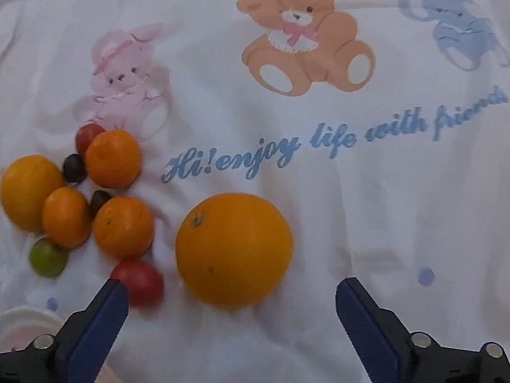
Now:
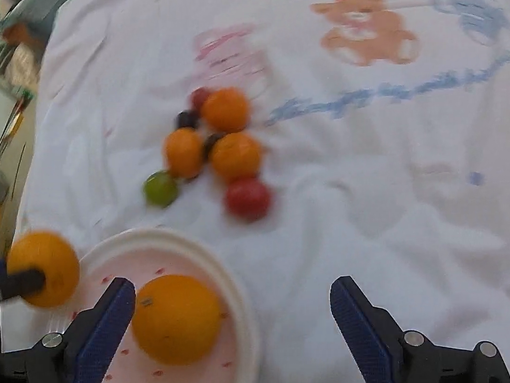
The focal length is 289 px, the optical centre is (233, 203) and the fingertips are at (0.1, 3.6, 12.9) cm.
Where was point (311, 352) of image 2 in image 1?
out of view
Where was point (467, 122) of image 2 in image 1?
[428, 188]
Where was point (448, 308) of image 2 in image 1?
out of view
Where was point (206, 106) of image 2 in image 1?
[89, 156]
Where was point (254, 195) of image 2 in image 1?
[142, 280]
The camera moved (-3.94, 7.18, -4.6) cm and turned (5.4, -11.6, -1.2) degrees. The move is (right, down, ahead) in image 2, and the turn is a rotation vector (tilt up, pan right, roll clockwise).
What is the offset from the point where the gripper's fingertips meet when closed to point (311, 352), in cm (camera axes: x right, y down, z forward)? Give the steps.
In image 1: out of view, so can't triangulate
Depth by eye ≈ 15.4 cm
Right of the camera ≈ 4.7 cm
Down from the camera ≈ 9.0 cm
Offset = (right, down, depth) − fingertips = (4.7, 9.0, 15.4) − (0.1, 3.6, 12.9) = (4.6, 5.4, 2.5) cm
Between the fingers? no
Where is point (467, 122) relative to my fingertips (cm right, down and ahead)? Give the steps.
In image 1: (428, 188)
Lens distortion: too large to triangulate
Depth by eye ≈ 17.0 cm
Right of the camera ≈ 19.0 cm
Down from the camera ≈ -6.6 cm
Offset = (right, down, depth) − fingertips = (19.0, -6.6, 17.0) − (0.1, 3.6, 12.9) = (18.9, -10.2, 4.1) cm
Between the fingers? no
